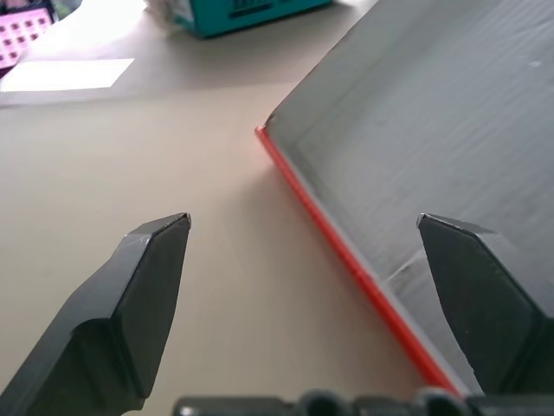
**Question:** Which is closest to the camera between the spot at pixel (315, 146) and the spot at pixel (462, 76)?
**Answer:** spot at pixel (462, 76)

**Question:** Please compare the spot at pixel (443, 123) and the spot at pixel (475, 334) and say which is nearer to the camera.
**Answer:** spot at pixel (475, 334)

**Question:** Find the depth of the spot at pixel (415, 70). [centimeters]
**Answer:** 17.1

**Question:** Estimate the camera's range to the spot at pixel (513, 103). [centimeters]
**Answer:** 13.7

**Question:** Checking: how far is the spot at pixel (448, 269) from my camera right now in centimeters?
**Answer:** 8.7

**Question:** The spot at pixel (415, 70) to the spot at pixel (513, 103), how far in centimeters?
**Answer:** 5.1

